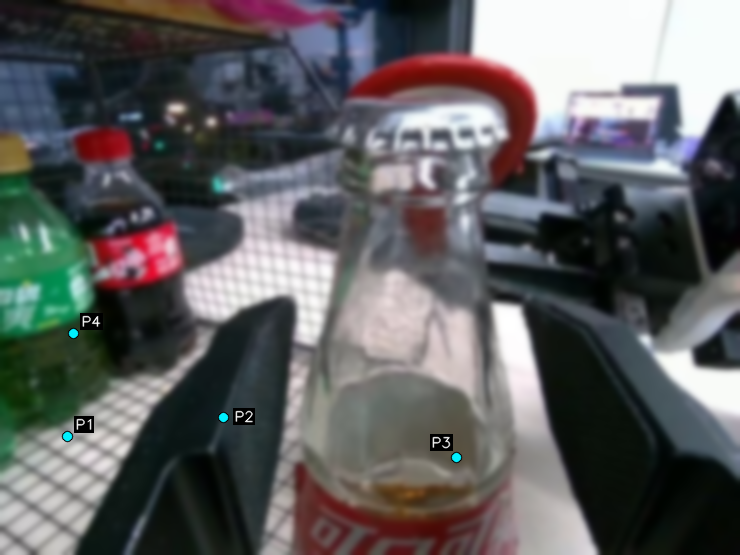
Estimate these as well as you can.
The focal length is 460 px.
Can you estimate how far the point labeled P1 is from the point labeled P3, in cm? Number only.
25.6
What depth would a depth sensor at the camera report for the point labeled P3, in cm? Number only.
8.4
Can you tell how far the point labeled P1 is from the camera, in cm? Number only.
25.3
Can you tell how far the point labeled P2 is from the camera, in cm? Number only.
6.6
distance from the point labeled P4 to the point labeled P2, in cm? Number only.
23.4
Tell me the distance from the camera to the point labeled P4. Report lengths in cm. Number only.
25.0
